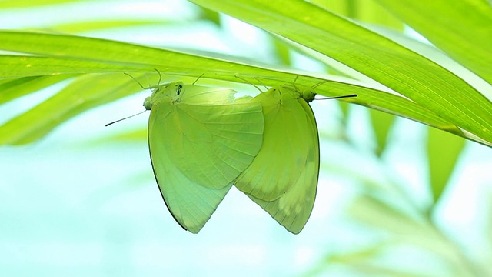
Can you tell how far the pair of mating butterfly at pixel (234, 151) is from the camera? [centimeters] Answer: 21.3
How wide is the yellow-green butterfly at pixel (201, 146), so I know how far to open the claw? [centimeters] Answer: 2.7
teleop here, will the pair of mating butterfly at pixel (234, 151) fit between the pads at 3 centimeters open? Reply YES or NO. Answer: NO
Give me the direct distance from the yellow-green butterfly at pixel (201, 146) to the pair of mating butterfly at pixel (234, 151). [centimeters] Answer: 1.6
